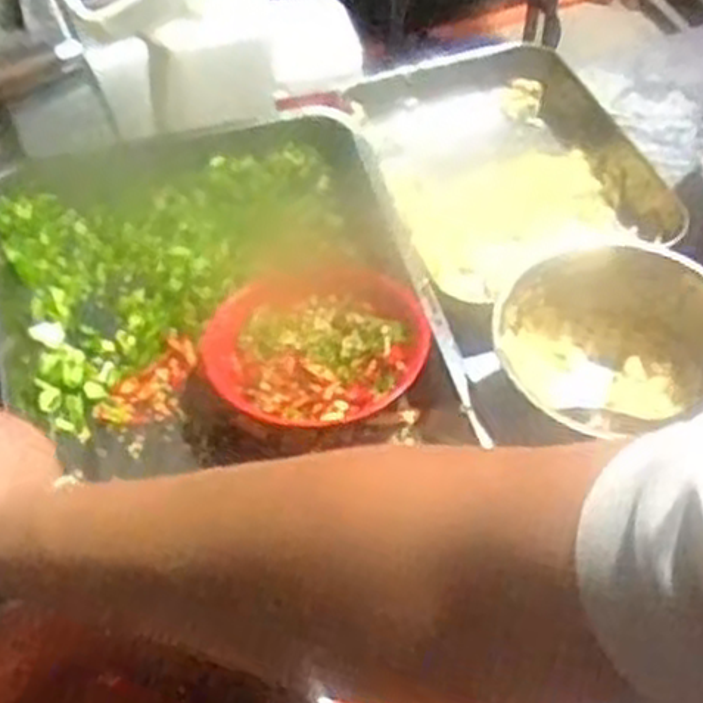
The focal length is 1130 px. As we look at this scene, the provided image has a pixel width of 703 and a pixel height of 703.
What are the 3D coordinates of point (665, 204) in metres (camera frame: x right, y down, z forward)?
(0.229, -0.108, 0.822)

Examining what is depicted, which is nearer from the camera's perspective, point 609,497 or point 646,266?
point 609,497

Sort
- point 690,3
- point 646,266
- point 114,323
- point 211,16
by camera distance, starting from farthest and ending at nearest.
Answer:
point 690,3
point 211,16
point 114,323
point 646,266

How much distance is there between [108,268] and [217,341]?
0.420ft

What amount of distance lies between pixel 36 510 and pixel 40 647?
17.2 centimetres

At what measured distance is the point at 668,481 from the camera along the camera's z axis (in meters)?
0.294

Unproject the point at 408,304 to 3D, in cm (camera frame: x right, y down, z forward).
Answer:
(3.8, -3.2, 75.3)

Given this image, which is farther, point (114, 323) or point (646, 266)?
point (114, 323)

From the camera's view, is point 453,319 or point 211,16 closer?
point 453,319

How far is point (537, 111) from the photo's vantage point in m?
0.919

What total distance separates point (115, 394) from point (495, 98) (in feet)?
1.302

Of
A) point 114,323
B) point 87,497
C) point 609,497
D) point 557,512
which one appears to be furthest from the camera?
point 114,323

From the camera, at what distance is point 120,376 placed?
2.502 feet

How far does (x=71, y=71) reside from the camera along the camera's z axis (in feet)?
3.199

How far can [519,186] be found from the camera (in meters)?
0.876

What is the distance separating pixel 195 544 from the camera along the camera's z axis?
16.69 inches

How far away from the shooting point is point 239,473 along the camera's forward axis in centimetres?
43.9

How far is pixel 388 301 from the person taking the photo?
2.519 ft

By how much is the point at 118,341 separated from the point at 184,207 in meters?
0.131

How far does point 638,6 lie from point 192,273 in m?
1.902

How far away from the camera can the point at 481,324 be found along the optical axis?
74.8 cm

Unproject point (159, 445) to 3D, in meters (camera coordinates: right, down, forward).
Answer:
(-0.123, 0.060, 0.733)

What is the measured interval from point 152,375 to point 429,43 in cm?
170.8
